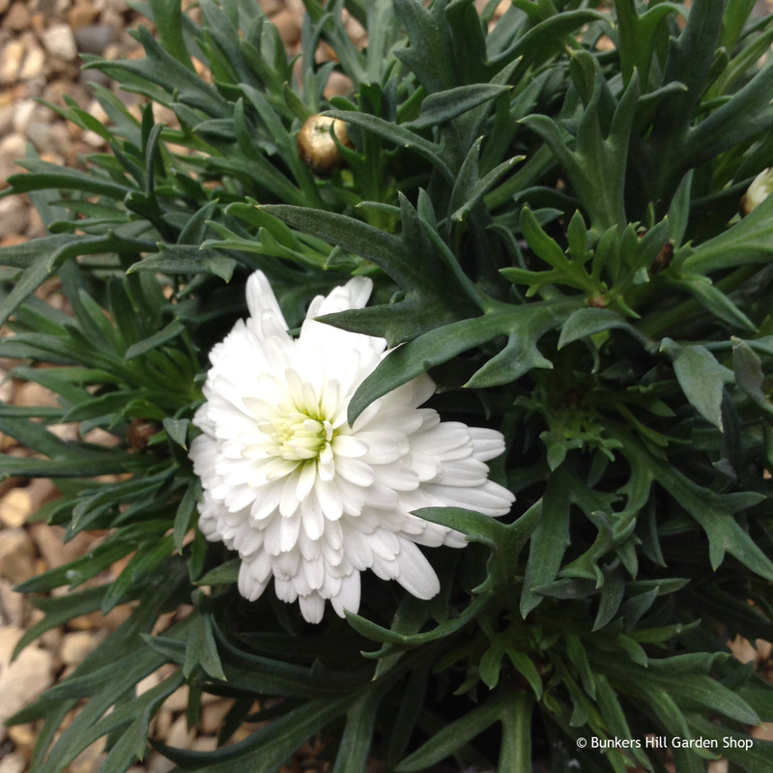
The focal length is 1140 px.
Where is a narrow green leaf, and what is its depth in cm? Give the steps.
Location: (700, 378)
Edge pixels: (670, 338), (721, 428)
Apparent size = √((721 - 670)² + (428 - 338)²) = 103 px
Physical size ≈ 1.5 cm
Distance = focal length × physical size / apparent size = 1140 × 1.5 / 103 = 16.6 cm
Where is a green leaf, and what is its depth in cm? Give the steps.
Location: (467, 340)
Edge pixels: (349, 404), (581, 301)
Apparent size = √((581 - 349)² + (404 - 301)²) = 254 px
Physical size ≈ 3.7 cm
Distance = focal length × physical size / apparent size = 1140 × 3.7 / 254 = 16.6 cm
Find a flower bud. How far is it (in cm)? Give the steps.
Location: (322, 144)
Edge pixels: (321, 115), (322, 174)
Apparent size = √((322 - 321)² + (174 - 115)²) = 59 px
Physical size ≈ 1.0 cm
Distance = focal length × physical size / apparent size = 1140 × 1.0 / 59 = 19.3 cm
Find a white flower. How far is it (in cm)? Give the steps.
Location: (324, 461)
Edge pixels: (231, 330), (434, 594)
Apparent size = √((434 - 231)² + (594 - 330)²) = 333 px
Physical size ≈ 5.0 cm
Distance = focal length × physical size / apparent size = 1140 × 5.0 / 333 = 17.1 cm
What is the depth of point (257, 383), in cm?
17.2
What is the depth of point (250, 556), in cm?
17.8
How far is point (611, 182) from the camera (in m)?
0.18
